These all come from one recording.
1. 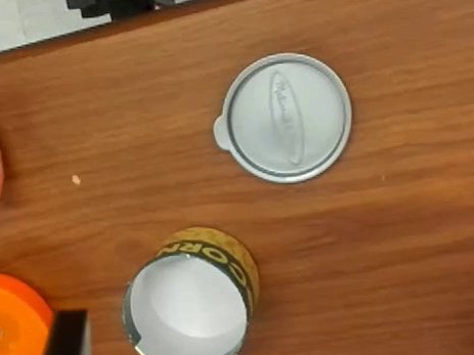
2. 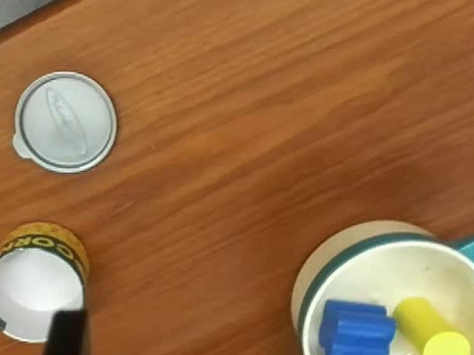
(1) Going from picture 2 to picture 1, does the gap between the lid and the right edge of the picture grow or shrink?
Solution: shrink
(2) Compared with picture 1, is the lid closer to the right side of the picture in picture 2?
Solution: no
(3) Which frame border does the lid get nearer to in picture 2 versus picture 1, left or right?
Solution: left
